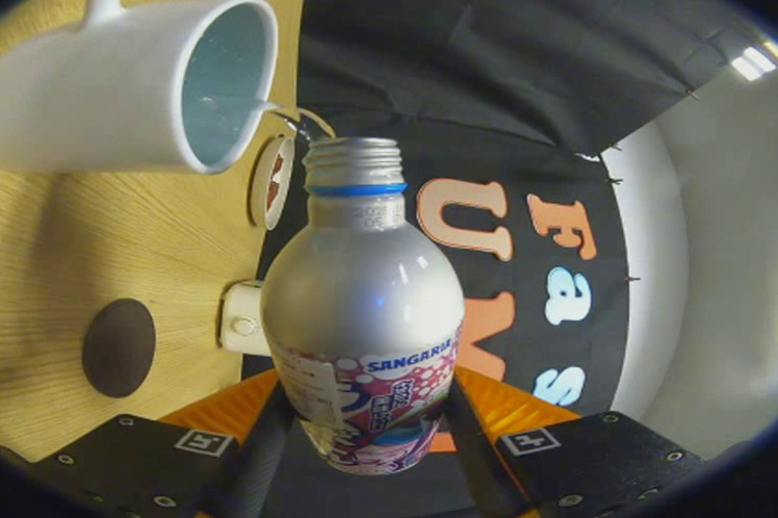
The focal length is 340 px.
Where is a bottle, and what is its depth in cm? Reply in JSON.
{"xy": [362, 309], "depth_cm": 8.7}
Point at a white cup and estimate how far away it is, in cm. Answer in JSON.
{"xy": [130, 91], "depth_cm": 6.7}
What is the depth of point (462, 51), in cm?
74.1
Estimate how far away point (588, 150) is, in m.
1.054
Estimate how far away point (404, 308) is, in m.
0.089
